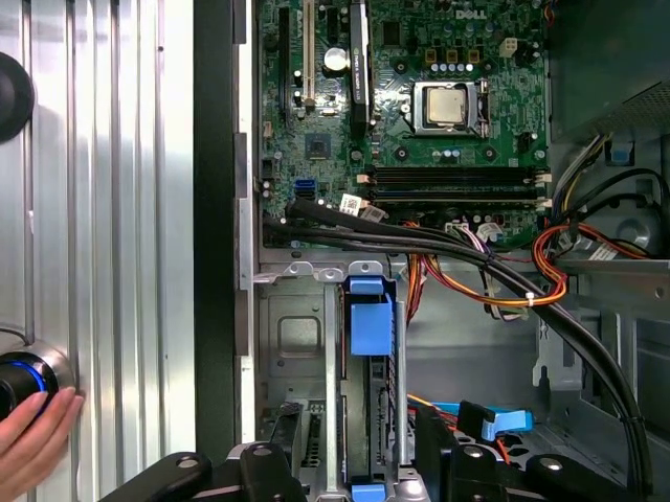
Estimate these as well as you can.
Not the pixel distance, the real one: how far is the spot at pixel [556, 475] from the spot at pixel [353, 44]? I need it in m. No need to be exact. Leave out the unit.
=> 0.28
Compare the depth of the spot at pixel [464, 98] and the spot at pixel [353, 44]; which is closer to the camera?
=> spot at pixel [353, 44]
Work out which of the spot at pixel [178, 429] and the spot at pixel [556, 475] is closer to the camera.
=> spot at pixel [556, 475]
What distance separates the spot at pixel [646, 391] from the camera? I need it in m. No need to be exact. Leave out the unit.
=> 0.25
Find the distance between the spot at pixel [183, 188] and the spot at pixel [178, 429]. I need it in m. No need to be exact. Leave out the unit.
=> 0.22
